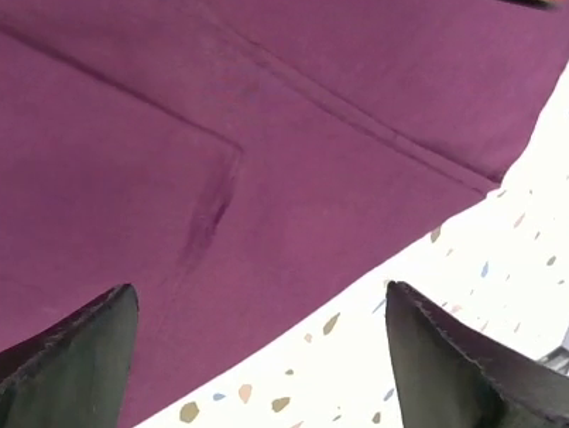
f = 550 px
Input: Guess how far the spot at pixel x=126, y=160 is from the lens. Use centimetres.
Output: 22.6 cm from the camera.
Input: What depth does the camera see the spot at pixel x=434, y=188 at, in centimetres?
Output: Maybe 35.9 cm.
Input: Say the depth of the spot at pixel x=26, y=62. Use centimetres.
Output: Close to 18.6 cm.
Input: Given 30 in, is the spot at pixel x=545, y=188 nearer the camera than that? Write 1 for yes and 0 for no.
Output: 1
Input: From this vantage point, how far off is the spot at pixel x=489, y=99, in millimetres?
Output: About 364 mm from the camera.
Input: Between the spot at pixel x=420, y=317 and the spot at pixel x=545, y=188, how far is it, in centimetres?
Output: roughly 42.1 cm
